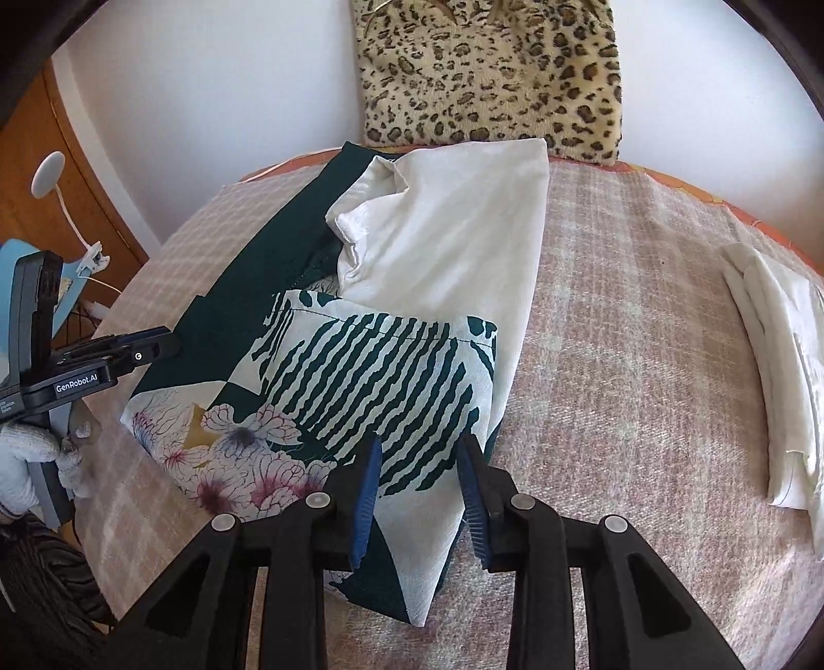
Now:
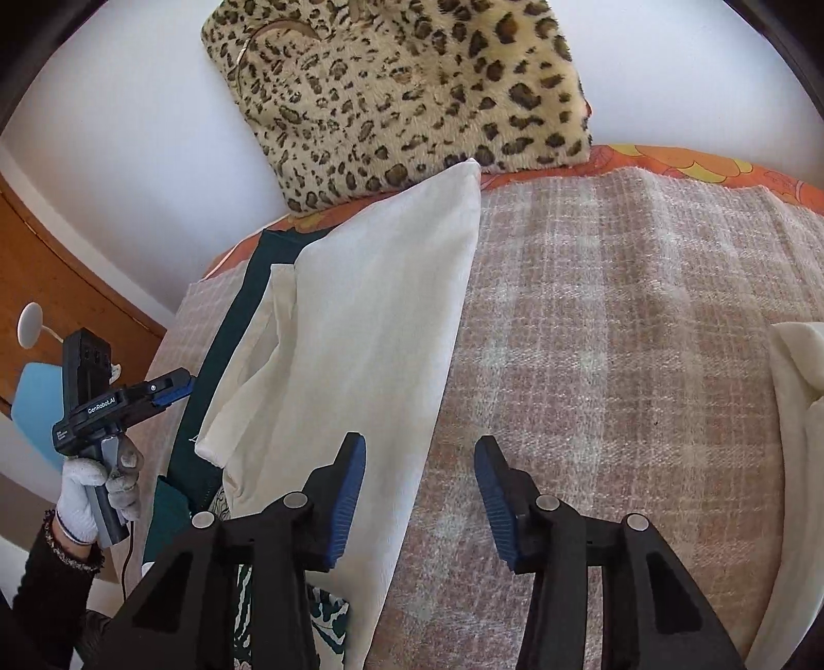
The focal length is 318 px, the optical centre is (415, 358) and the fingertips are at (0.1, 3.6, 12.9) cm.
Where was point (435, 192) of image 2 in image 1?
[520, 148]
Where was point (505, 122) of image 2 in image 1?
[569, 125]
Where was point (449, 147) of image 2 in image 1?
[526, 129]
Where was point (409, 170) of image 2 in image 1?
[491, 135]
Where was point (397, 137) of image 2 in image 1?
[489, 110]
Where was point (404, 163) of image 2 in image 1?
[488, 128]
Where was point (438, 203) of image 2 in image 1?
[523, 155]
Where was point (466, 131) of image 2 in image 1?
[541, 122]
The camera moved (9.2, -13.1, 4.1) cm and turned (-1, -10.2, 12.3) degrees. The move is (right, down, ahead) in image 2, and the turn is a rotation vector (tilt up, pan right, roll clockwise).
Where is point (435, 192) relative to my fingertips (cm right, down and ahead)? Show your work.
In image 1: (520, 148)
Lens distortion: too large to triangulate
Depth ≈ 20.6 cm
Right of the camera ≈ 1.5 cm
Down from the camera ≈ -11.9 cm
Offset = (right, down, depth) - fingertips = (1.5, -11.9, 20.6) - (0.1, 3.6, 12.9) = (1.4, -15.5, 7.7) cm
If I closed now, would that point be between the fingertips? no
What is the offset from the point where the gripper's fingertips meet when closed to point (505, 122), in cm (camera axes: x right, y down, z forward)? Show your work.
In image 1: (569, 125)
Lens distortion: too large to triangulate
Depth ≈ 18.9 cm
Right of the camera ≈ 7.0 cm
Down from the camera ≈ -18.3 cm
Offset = (right, down, depth) - fingertips = (7.0, -18.3, 18.9) - (0.1, 3.6, 12.9) = (6.9, -21.9, 6.0) cm
If I closed now, would that point be between the fingertips? no
